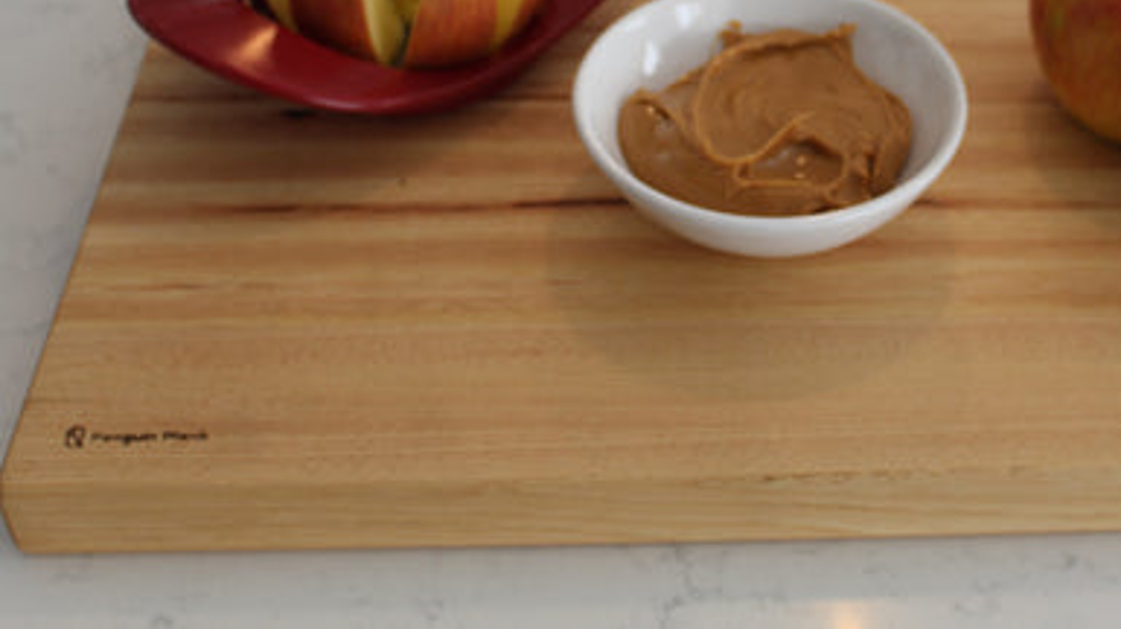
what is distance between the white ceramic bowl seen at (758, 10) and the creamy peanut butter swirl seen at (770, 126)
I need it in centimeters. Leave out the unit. 5.2
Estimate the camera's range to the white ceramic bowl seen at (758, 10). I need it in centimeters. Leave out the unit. 73.0
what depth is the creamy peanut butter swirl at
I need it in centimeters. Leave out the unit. 69.4
